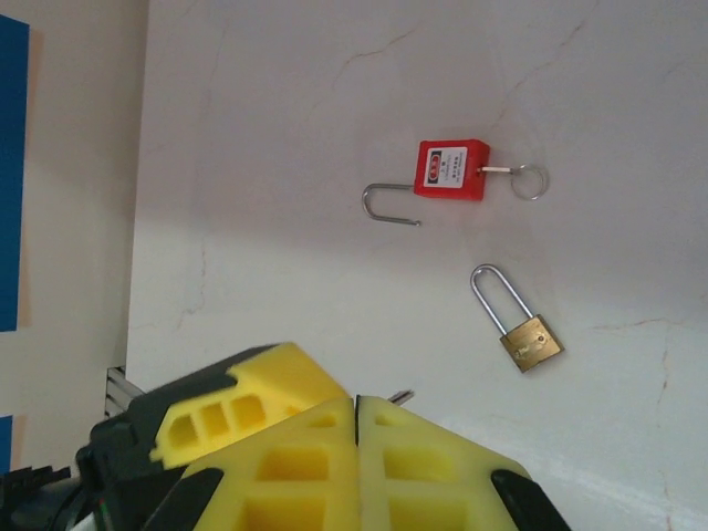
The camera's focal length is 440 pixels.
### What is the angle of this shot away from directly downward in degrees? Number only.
40

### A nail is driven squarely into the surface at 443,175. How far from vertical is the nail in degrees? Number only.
2

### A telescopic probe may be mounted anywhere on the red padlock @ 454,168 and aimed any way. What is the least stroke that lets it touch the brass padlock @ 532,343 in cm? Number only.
4.3

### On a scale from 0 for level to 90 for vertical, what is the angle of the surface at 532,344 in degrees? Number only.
5

